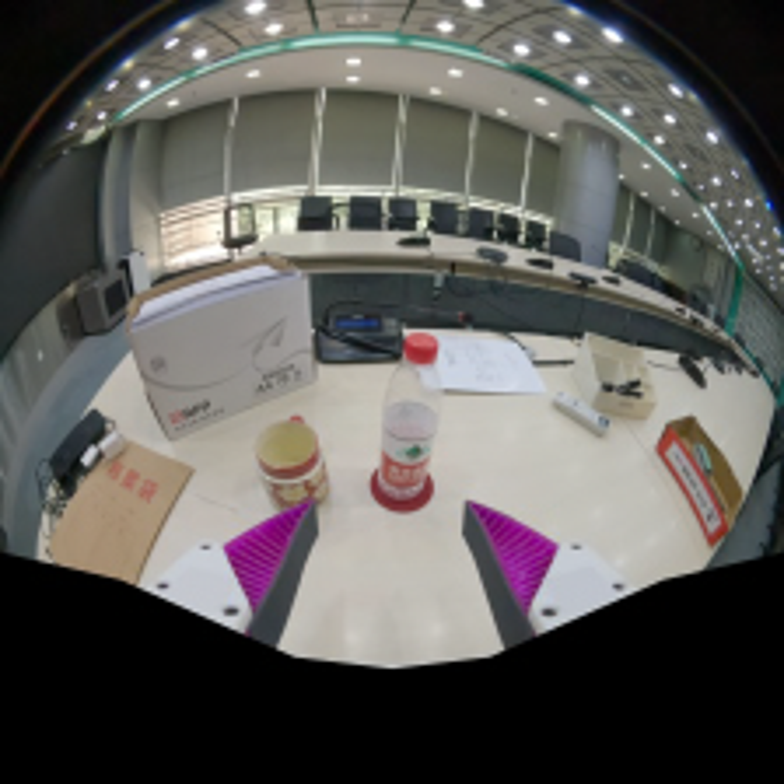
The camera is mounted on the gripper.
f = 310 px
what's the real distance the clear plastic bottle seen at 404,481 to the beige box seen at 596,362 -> approximately 22.3 inches
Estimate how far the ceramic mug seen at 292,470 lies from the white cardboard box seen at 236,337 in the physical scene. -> approximately 9.5 inches
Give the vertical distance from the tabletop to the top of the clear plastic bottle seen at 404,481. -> approximately 9.1 inches
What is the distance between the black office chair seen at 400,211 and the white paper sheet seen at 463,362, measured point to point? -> approximately 175.1 inches
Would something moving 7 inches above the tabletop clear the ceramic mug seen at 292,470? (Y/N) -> Y
